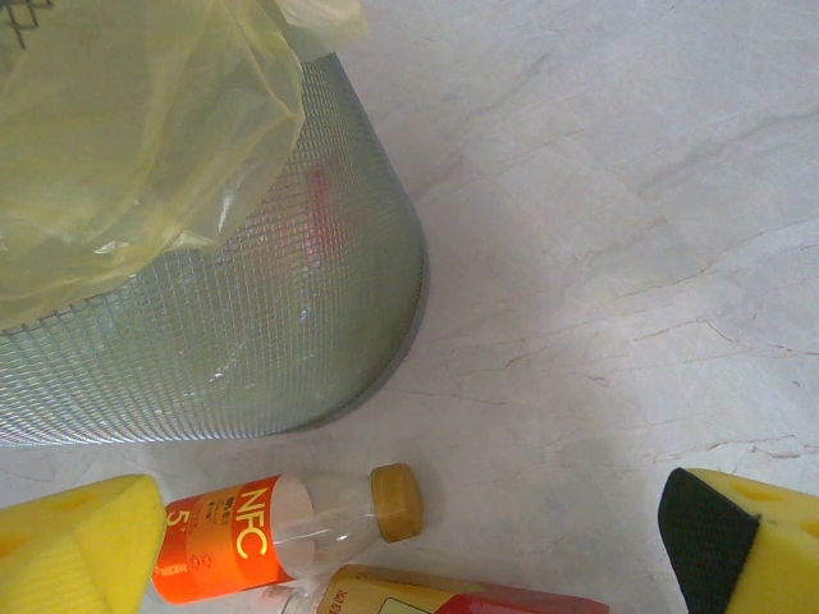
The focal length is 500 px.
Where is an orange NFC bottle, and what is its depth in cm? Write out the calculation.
Location: (283, 527)
Edges: (274, 478), (295, 579)
Span in the image = √((295 − 274)² + (579 − 478)²) = 103 px
True span ≈ 5.5 cm
Depth = focal length × true span ÷ span in the image = 500 × 5.5 ÷ 103 = 26.7 cm
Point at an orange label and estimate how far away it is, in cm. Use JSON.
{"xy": [218, 550], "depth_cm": 26.7}
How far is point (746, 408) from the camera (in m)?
0.26
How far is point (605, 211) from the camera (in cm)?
31.4
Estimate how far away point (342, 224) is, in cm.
20.6
